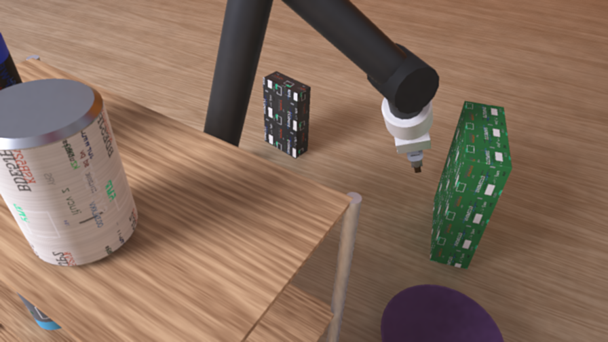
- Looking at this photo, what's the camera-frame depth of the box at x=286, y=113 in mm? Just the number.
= 895
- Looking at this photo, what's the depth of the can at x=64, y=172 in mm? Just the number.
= 256
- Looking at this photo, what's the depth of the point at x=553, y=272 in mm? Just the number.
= 743
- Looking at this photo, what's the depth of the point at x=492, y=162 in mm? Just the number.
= 604
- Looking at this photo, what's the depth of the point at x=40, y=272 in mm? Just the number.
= 304
